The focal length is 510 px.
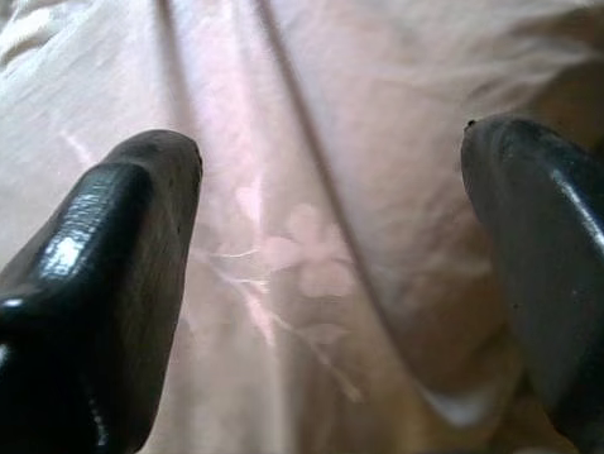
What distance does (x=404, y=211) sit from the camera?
0.675ft

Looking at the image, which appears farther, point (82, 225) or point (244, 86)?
point (244, 86)

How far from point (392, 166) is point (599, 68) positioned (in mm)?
117

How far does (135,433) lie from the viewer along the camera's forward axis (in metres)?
0.069

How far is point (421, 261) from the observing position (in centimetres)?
19.7

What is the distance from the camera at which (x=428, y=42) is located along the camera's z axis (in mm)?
248

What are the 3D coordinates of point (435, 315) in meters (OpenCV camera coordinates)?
(0.051, 0.033, 0.190)

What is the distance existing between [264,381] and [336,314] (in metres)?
0.034

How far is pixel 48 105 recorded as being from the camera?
303 millimetres

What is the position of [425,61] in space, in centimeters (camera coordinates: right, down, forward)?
(6.0, -8.0, 24.2)

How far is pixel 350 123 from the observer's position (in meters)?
0.232

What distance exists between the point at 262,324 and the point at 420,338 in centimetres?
5.9

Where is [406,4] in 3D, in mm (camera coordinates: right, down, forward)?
(56, -118, 265)

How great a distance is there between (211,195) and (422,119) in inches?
3.95

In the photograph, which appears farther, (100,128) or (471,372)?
(100,128)

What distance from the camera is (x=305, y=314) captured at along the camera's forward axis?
0.188 metres

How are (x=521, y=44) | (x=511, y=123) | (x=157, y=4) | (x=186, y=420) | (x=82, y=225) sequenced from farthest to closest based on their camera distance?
(x=157, y=4), (x=521, y=44), (x=186, y=420), (x=511, y=123), (x=82, y=225)

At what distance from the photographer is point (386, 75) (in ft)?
0.795

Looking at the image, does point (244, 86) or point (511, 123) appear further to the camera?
point (244, 86)

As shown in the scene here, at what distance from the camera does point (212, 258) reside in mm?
210

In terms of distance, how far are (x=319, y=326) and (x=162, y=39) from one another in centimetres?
20.7

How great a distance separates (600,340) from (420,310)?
0.132 meters

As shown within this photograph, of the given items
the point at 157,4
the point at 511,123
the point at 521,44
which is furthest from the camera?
the point at 157,4
